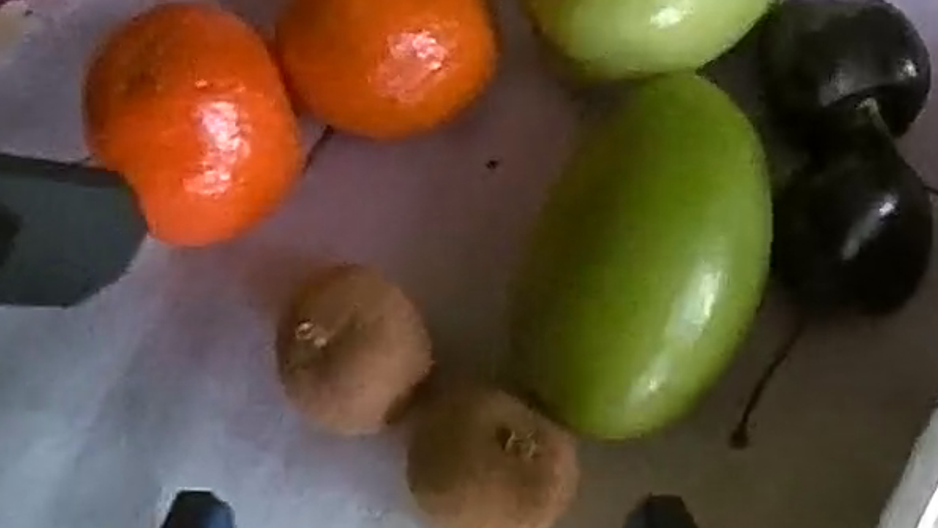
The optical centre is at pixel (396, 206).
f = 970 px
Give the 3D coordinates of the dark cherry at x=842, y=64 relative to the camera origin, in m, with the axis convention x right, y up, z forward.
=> (0.068, 0.030, 0.142)
